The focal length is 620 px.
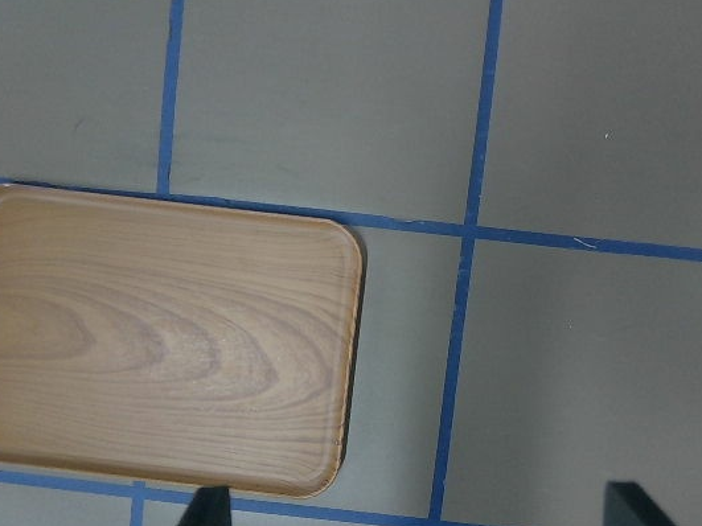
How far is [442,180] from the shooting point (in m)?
0.478

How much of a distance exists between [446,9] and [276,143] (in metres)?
0.163

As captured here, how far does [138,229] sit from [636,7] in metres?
0.416

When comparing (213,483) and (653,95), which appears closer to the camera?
(653,95)

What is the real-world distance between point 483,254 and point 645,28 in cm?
20.9

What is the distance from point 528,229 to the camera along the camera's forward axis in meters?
0.477

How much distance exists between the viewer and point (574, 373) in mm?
481

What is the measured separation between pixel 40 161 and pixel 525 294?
0.392m

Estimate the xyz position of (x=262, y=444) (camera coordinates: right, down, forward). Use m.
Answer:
(-0.071, 0.145, 0.493)

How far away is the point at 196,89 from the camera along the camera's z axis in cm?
48.3

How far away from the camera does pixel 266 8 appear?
477 millimetres

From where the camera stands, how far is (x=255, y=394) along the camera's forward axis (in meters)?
0.491

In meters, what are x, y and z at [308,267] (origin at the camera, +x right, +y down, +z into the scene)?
(-0.033, 0.004, 0.484)

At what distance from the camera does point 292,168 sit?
1.586 ft

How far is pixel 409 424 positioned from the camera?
489mm

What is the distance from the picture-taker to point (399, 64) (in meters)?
0.475

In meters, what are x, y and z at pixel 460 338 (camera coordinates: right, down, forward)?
(0.086, 0.060, 0.484)

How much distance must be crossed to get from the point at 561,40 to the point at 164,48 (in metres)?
0.302

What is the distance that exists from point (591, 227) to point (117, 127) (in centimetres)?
37.5
